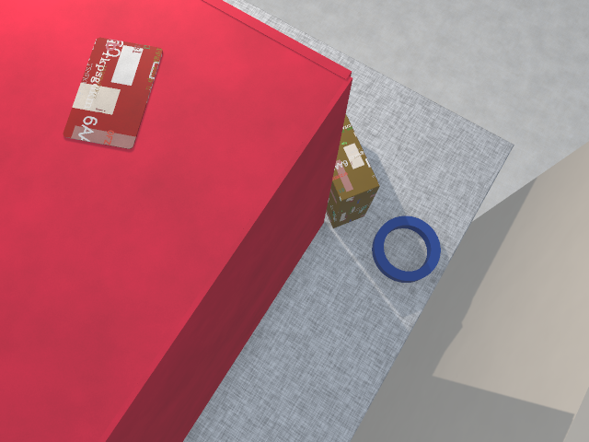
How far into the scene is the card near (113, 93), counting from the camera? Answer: about 34.8 centimeters
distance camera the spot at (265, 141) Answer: about 33.8 centimeters
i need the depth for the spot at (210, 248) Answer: about 31.8 centimeters
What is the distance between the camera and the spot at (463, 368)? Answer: about 66.9 centimeters
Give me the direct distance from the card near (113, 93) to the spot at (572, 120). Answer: about 178.1 centimeters
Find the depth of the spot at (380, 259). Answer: about 74.0 centimeters
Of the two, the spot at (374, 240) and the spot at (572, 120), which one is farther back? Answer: the spot at (572, 120)
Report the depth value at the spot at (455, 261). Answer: about 112.4 centimeters
